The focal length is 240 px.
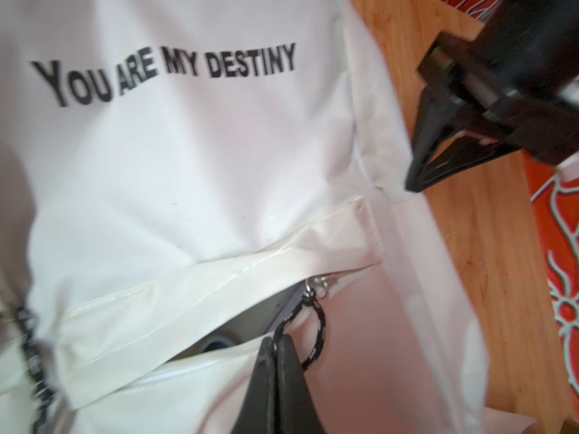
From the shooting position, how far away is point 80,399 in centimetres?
12.4

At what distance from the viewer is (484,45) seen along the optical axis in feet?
0.48

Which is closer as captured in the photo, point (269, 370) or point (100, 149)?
point (269, 370)

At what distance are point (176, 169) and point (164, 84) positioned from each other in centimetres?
5.0

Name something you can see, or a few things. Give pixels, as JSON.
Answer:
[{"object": "black zipper cord", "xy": [319, 335]}]

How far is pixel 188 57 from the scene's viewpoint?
15.3 centimetres

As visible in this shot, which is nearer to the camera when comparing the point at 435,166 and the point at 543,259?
the point at 435,166

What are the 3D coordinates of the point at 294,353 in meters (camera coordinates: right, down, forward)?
(0.001, 0.042, 0.082)

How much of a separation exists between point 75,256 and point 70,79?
102 mm

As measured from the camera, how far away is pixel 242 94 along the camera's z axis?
0.17 metres

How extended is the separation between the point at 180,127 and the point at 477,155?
21.1 centimetres

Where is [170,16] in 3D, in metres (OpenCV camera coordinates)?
(-0.079, -0.124, 0.153)

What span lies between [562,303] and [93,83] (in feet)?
2.00

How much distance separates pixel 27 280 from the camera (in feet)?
0.43

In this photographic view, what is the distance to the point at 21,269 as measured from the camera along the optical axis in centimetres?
13.1

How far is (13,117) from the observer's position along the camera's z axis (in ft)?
0.42

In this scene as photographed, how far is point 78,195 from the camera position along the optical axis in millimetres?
137

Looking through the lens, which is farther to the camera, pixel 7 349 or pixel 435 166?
pixel 435 166
